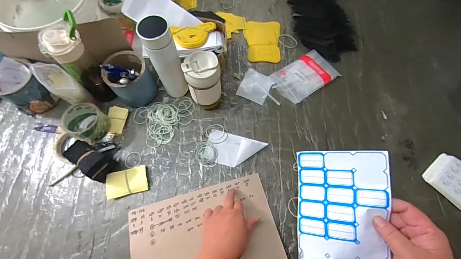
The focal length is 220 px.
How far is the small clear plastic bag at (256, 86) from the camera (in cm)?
64.9
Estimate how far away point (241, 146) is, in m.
0.55
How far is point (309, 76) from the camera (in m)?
0.64
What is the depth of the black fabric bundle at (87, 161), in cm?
52.3
